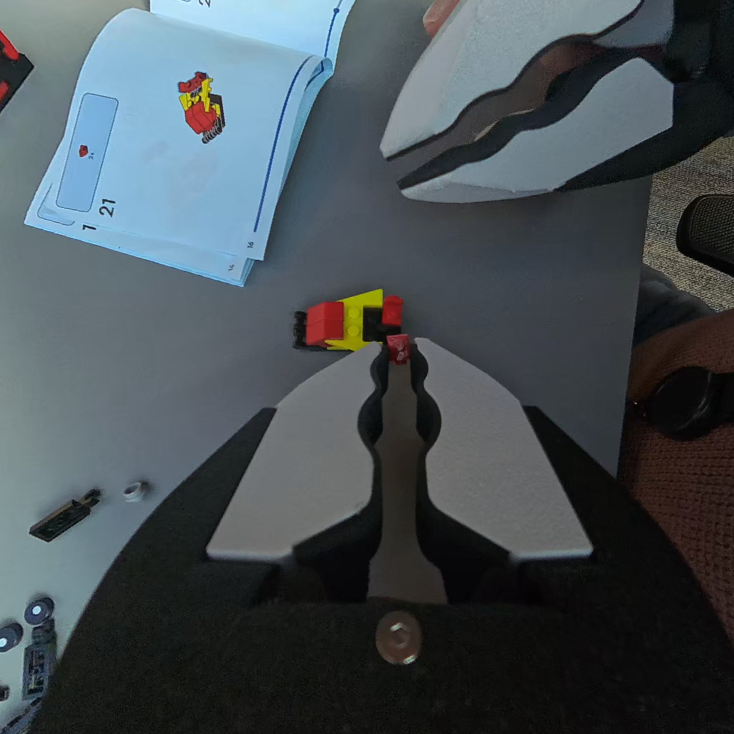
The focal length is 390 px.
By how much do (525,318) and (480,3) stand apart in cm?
11.7

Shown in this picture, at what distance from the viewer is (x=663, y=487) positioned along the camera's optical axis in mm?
148

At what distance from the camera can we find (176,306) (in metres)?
0.18

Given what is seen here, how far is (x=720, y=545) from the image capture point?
0.12 meters

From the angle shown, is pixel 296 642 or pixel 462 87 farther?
pixel 462 87

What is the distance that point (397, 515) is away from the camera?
6.24 inches

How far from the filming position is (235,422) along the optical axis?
16.9 centimetres

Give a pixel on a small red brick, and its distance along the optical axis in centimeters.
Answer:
[398, 349], 14.1 centimeters

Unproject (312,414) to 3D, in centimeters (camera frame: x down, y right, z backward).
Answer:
(1.1, -1.2, -9.3)

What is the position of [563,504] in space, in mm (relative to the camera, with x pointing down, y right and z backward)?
(25, 37, -68)

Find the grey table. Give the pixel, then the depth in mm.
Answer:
(490, 269), 187 mm

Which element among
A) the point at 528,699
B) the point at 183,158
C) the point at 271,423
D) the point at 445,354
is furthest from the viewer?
the point at 183,158

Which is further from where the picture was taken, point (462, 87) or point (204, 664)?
point (462, 87)

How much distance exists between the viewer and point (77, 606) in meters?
0.15

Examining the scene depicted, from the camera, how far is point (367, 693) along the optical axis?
4.4 centimetres

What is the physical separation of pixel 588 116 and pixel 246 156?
0.14 meters

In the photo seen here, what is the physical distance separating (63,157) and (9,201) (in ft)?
0.11

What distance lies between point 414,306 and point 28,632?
192 millimetres

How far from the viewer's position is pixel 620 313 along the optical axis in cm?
18.1
